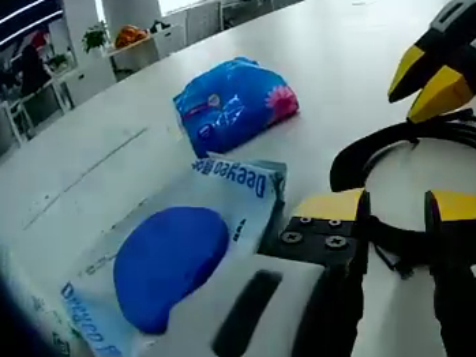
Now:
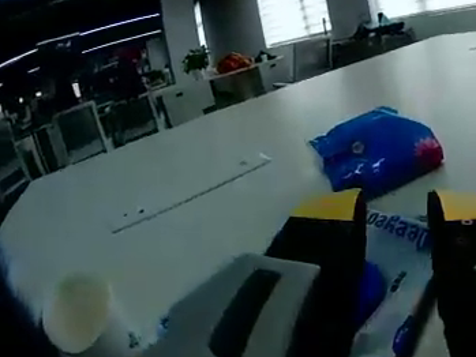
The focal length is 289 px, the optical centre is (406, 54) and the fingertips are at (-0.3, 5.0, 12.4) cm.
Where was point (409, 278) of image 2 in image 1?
[248, 225]
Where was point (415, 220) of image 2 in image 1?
[254, 166]
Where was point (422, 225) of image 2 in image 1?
[258, 171]
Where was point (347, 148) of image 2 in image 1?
[204, 102]
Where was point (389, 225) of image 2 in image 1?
[231, 173]
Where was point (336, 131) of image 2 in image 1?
[193, 84]
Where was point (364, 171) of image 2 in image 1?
[221, 123]
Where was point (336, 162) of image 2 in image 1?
[195, 117]
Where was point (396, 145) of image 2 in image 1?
[250, 95]
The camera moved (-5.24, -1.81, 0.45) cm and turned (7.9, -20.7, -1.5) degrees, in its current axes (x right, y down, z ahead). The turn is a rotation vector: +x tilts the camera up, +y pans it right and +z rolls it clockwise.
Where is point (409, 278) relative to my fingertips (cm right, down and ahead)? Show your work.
Same point in image 1: (248, 225)
Lens distortion: too large to triangulate
Depth ≈ 14.5 cm
Right of the camera ≈ 0.2 cm
Down from the camera ≈ 14.5 cm
Offset = (right, down, depth) - fingertips = (0.2, 14.5, 14.5) - (-0.3, 5.0, 12.4) = (0.5, 9.5, 2.1) cm
Between the fingers? no
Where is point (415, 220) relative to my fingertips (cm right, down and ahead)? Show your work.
Same point in image 1: (254, 166)
Lens distortion: too large to triangulate
Depth ≈ 19.5 cm
Right of the camera ≈ 0.7 cm
Down from the camera ≈ 12.7 cm
Offset = (right, down, depth) - fingertips = (0.7, 12.7, 19.5) - (-0.3, 5.0, 12.4) = (1.0, 7.7, 7.1) cm
Between the fingers? no
